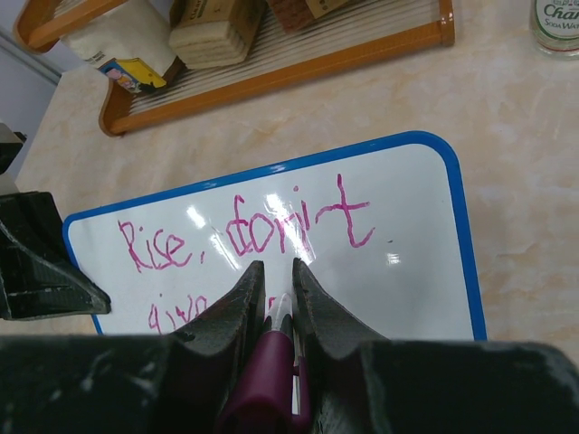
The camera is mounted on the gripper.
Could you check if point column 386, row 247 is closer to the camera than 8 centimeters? no
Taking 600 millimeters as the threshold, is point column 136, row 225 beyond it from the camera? no
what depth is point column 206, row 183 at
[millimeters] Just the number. 224
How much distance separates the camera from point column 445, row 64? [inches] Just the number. 14
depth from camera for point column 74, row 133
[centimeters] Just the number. 64
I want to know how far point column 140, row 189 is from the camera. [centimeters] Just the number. 49
